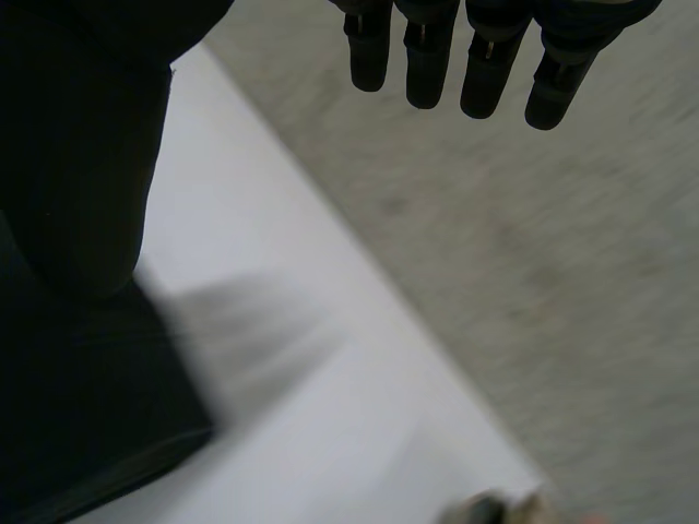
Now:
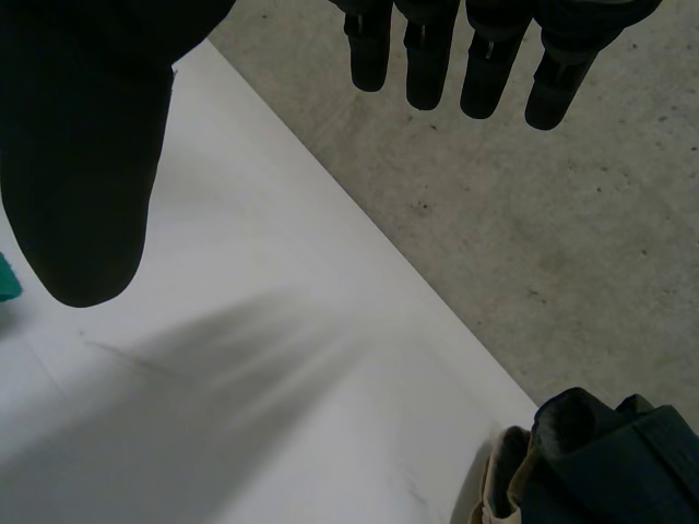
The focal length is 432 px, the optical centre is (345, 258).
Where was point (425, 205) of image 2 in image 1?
[400, 202]
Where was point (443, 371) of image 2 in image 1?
[409, 408]
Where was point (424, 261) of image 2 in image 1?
[397, 268]
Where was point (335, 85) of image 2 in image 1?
[304, 60]
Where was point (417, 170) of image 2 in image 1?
[394, 163]
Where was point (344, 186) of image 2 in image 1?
[310, 177]
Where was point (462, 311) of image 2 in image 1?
[438, 328]
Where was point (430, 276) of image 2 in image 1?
[403, 286]
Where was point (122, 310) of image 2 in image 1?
out of view
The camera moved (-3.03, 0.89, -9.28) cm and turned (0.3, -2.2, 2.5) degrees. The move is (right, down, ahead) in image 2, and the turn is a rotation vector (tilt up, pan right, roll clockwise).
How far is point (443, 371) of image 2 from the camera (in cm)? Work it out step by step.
Same point in image 1: (409, 408)
Lens distortion: small
Corrected for the turn = (409, 408) rotated by (-0.3, 2.2, -2.5) degrees = (433, 408)
Disparity in y = 408 - 371 = 37 px
Pixels from centre = 408 - 258 = 150 px
Depth = (focal length * move down - pixels from centre * move ahead) / disparity = (432 * 0.89 - 150 * (-9.28)) / 37 = (384.48 - (-1392)) / 37 = 1776.48 / 37 = 48.0 cm
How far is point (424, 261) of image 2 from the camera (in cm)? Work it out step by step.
Same point in image 1: (397, 268)
Lens distortion: small
Corrected for the turn = (397, 268) rotated by (-0.3, 2.2, -2.5) degrees = (414, 268)
Disparity in x = 414 - 424 = -10 px
Pixels from centre = 414 - 345 = 69 px
Depth = (focal length * move right - pixels from centre * move ahead) / disparity = (432 * (-3.03) - 69 * (-9.28)) / (-10) = (-1308.96 - (-640.32)) / (-10) = -668.64 / (-10) = 66.9 cm
